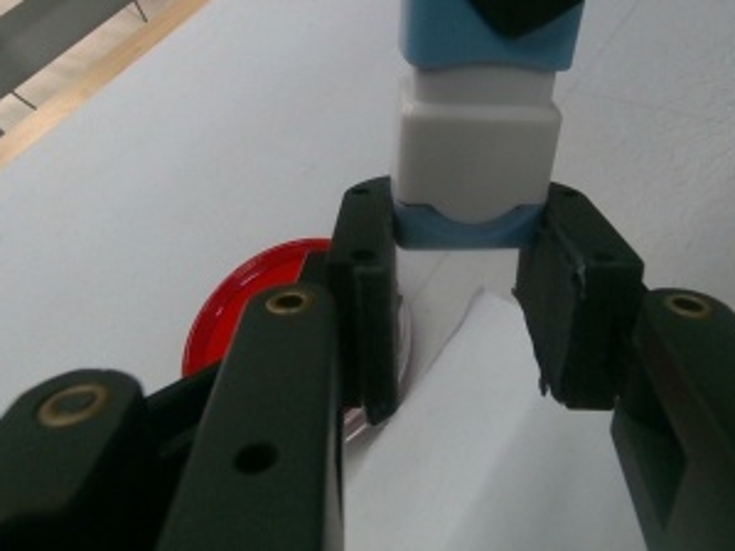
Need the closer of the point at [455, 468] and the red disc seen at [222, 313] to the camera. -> the point at [455, 468]
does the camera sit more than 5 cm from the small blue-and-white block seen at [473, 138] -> yes
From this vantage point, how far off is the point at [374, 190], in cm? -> 11.7 cm
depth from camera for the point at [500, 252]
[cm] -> 18.3 cm
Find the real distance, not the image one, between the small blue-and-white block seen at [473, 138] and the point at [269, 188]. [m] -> 0.164 m
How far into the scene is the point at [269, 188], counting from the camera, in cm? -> 24.7 cm
